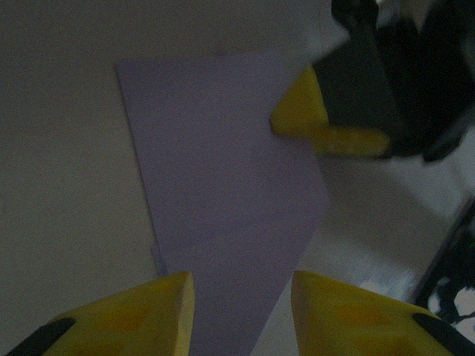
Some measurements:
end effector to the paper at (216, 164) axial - 3.7 inches
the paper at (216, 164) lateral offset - left by 0.6 inches
